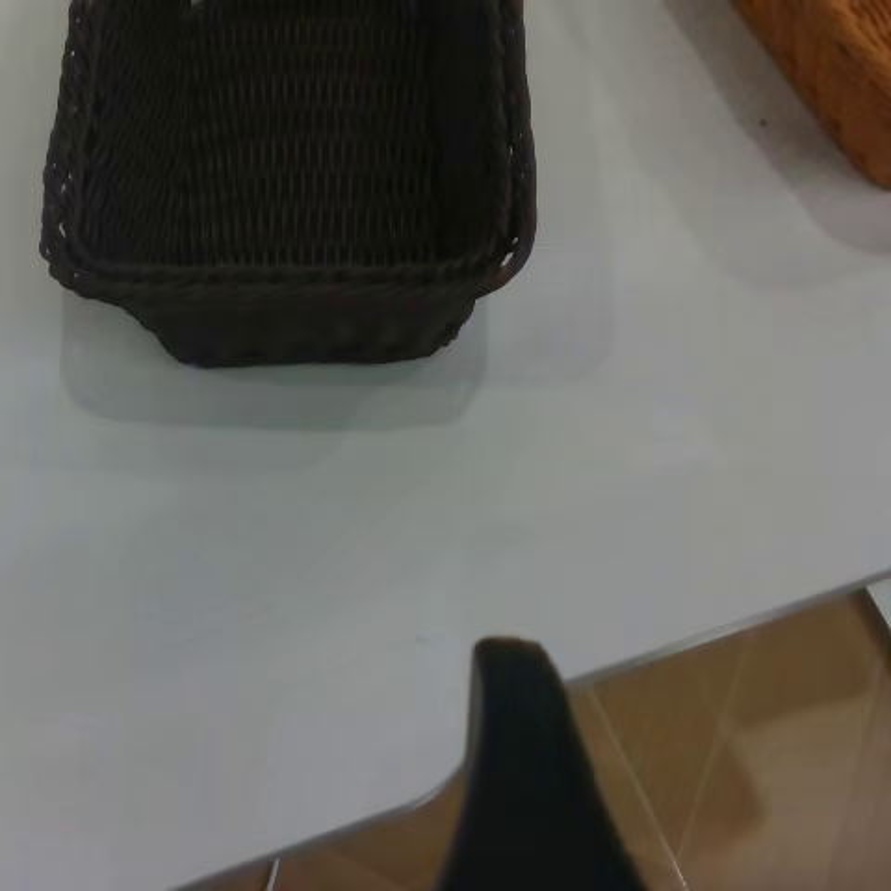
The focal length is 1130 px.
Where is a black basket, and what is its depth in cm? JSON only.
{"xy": [286, 186], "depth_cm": 57.5}
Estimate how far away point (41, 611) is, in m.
0.494
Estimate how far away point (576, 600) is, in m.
0.489
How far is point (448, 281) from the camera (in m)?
0.431
